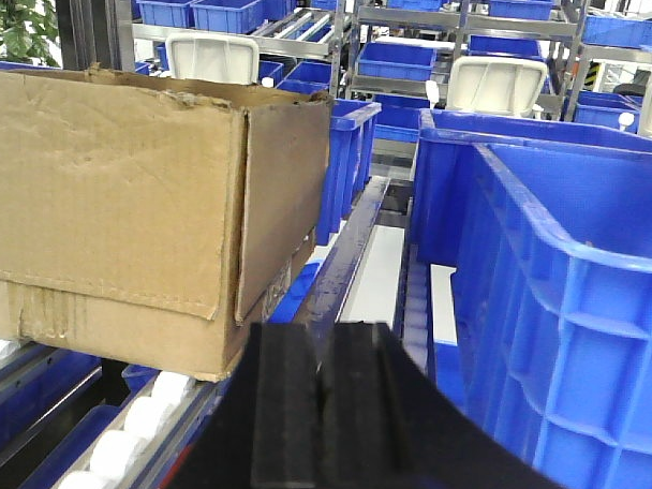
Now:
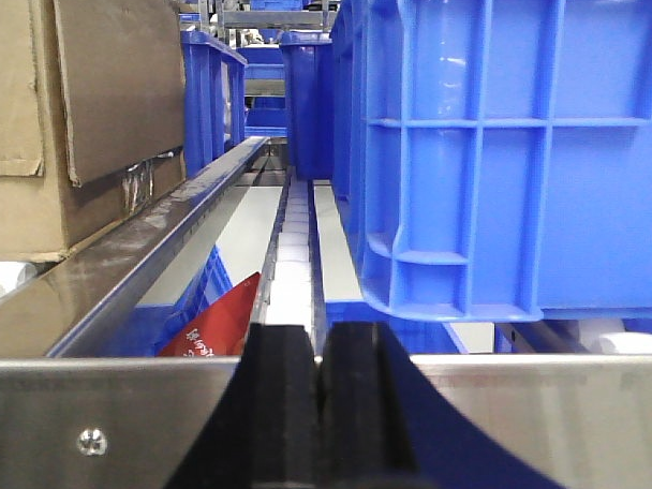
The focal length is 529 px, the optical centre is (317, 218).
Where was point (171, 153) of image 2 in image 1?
[306, 237]
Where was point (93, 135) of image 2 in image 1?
[256, 271]
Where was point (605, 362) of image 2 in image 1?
out of view
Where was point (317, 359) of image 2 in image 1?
on the gripper
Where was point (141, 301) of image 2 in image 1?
hidden
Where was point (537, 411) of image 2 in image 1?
out of view
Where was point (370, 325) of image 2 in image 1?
on the gripper
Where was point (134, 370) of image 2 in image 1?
out of view
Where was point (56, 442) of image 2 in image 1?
out of view
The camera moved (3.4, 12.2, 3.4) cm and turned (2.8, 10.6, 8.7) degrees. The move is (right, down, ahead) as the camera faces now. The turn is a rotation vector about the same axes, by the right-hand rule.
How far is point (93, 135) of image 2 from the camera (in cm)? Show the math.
In image 1: (256, 271)
Lens distortion: small
Corrected for the turn = (256, 271) rotated by (-2.8, -10.6, -8.7) degrees = (164, 316)
Disparity in y = 316 - 135 = 181 px
Pixels from centre = 316 - 218 = 98 px
Depth = (focal length × move down - pixels from centre × move ahead) / disparity = (529 × 12.2 - 98 × 3.4) / 181 = (6453.8 - 333.2) / 181 = 6120.6 / 181 = 33.8 cm
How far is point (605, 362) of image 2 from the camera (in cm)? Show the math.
In image 1: out of view, so can't triangulate
Depth by eye ≈ 17.8 cm
